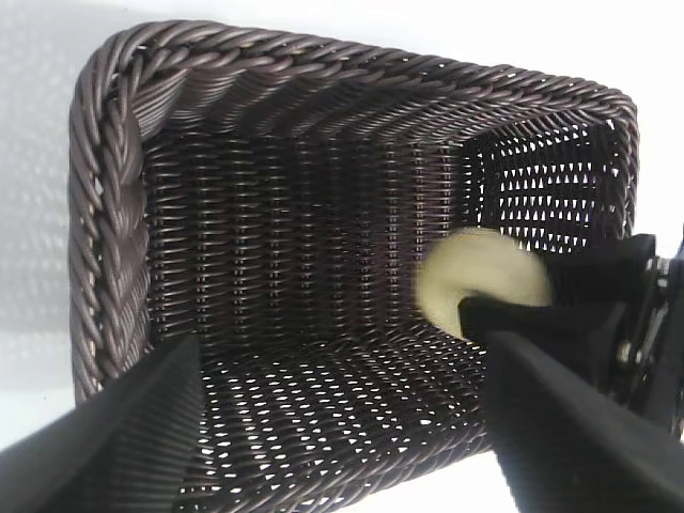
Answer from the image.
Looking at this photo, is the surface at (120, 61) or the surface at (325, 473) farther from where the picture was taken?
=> The surface at (325, 473)
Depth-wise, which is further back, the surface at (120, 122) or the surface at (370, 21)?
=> The surface at (370, 21)
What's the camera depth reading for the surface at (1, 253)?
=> 0.242m
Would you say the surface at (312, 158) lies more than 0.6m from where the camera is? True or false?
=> False
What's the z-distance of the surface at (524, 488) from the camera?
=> 0.105m
